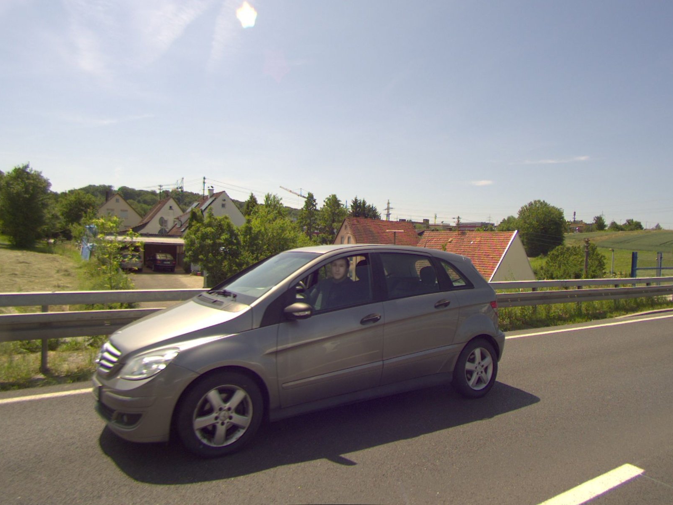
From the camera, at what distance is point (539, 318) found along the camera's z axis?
5071mm

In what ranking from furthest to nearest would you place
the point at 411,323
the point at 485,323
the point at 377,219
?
the point at 377,219 > the point at 485,323 > the point at 411,323

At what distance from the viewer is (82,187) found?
210 ft

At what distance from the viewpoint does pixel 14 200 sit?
41.0m

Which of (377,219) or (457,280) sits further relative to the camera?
(377,219)

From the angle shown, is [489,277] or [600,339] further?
[600,339]

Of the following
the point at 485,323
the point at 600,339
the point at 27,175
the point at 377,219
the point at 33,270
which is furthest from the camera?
the point at 377,219

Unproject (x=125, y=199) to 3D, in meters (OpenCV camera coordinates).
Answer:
(-38.41, -9.24, 76.00)

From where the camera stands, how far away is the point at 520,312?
4.84 m

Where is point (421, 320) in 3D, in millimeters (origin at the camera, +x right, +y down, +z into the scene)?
(839, 639, 4075)

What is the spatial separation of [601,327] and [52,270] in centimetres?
2776

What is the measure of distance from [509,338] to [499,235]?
47.7m

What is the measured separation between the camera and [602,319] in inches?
396

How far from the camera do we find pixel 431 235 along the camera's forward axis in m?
57.7

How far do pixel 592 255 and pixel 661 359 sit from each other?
73.5 meters

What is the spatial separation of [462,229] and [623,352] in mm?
49470

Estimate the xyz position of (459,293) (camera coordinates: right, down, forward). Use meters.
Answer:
(1.34, 0.43, 4.48)

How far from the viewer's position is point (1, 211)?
40517 millimetres

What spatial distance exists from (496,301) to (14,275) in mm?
26002

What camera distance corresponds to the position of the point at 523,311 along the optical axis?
4851mm

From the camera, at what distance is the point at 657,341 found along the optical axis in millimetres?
7468

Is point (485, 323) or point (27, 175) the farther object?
point (27, 175)

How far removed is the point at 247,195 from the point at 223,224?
1468 inches
